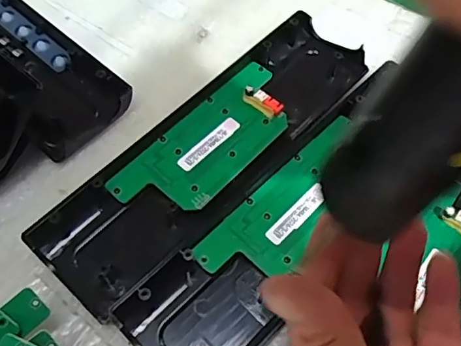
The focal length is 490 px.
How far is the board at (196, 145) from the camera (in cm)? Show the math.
Edges: (118, 201), (271, 72)
Physical span: about 12.8 cm
Span in the image = sqrt((271 - 118)^2 + (201 - 72)^2) = 200 px
Distance from the camera = focal length * physical span / span in the image = 490 * 12.8 / 200 = 31.4 cm
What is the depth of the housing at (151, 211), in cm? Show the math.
Edges: (61, 282), (345, 48)
Physical span: about 23.9 cm
Span in the image = sqrt((345 - 61)^2 + (282 - 48)^2) = 368 px
Distance from the camera = focal length * physical span / span in the image = 490 * 23.9 / 368 = 31.8 cm
